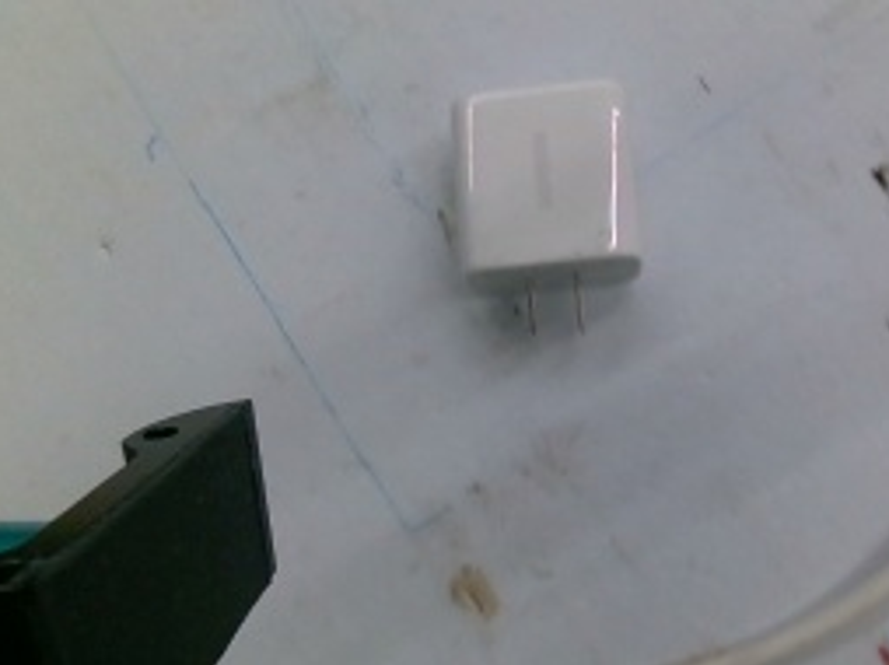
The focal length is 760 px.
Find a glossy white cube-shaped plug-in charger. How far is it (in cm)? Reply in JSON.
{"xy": [547, 218], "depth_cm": 19.5}
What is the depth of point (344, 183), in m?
0.226
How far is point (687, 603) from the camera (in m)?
0.207
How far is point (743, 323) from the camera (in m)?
0.214
